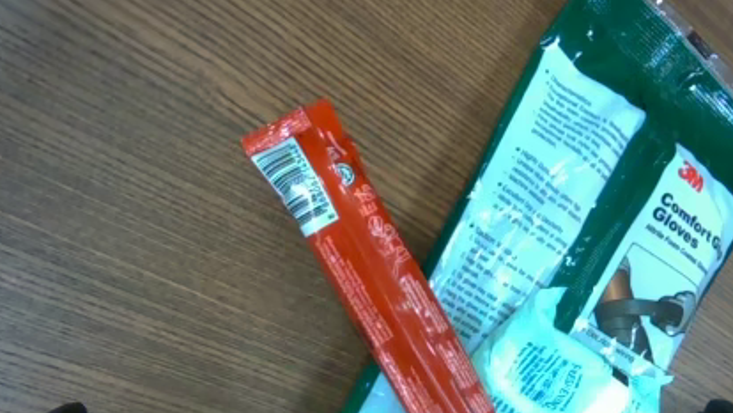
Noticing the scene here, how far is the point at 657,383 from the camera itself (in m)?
0.227

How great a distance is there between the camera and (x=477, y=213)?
0.211m

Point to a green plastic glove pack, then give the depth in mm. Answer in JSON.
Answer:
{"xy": [611, 249], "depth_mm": 227}

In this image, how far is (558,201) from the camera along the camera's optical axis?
22.0cm

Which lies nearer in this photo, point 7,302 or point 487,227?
point 7,302

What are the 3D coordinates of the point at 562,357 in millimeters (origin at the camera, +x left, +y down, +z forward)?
(-71, 54, 201)

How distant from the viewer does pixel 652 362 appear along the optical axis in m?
0.231

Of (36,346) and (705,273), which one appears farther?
(705,273)

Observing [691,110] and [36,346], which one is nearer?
[36,346]

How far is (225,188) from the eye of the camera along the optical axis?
0.194 m

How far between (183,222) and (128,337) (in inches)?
1.61

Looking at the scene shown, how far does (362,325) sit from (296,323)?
0.027m

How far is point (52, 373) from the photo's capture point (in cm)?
18.2

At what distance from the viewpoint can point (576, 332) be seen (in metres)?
0.225

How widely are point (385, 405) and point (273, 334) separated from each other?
0.048 m

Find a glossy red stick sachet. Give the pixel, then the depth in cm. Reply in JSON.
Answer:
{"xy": [381, 311], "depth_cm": 19.0}

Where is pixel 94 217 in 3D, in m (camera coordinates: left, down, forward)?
(0.084, 0.004, 0.183)

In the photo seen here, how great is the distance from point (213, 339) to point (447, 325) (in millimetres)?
79

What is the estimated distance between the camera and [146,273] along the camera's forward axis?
0.617 ft
